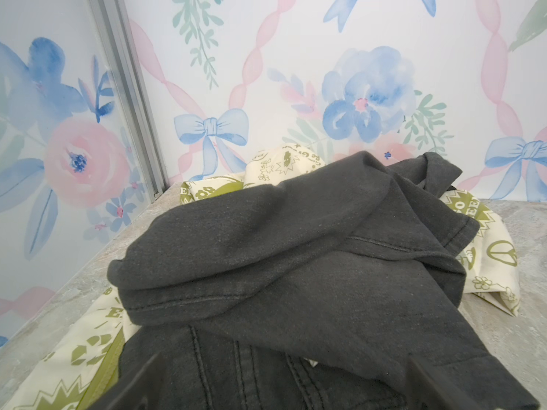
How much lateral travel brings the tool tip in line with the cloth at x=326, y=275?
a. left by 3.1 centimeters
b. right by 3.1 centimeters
b
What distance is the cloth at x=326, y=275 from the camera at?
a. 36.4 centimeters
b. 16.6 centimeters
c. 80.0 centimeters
b
